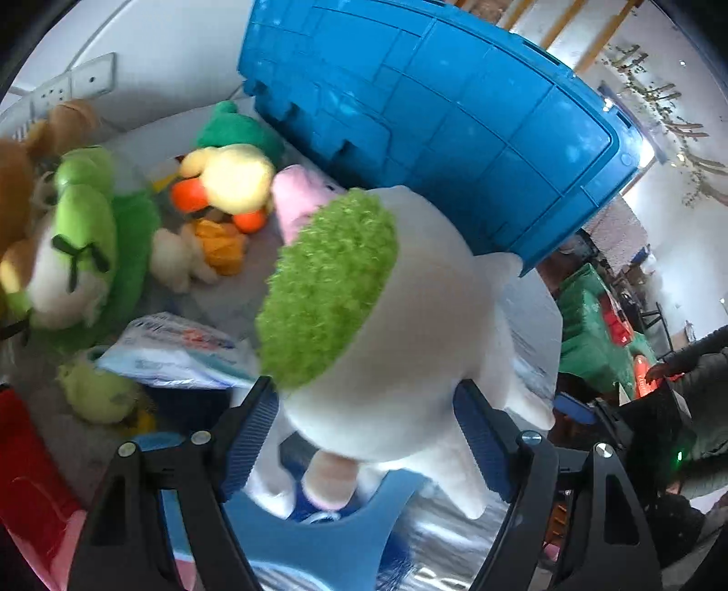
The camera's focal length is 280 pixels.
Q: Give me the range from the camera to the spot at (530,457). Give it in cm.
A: 6.2
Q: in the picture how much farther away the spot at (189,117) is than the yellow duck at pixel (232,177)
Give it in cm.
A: 15.6
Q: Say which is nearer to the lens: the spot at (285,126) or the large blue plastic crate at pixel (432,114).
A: large blue plastic crate at pixel (432,114)
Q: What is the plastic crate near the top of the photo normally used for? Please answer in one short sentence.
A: It is normally used for storing or carrying items.
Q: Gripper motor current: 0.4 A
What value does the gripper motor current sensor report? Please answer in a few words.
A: 0.4 A
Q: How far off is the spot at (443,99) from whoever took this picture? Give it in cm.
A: 18.1
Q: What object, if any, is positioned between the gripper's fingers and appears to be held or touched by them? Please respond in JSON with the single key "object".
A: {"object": "white plush toy with a fuzzy green patch"}
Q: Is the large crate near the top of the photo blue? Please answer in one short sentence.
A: Yes, the large crate near the top of the photo is blue.
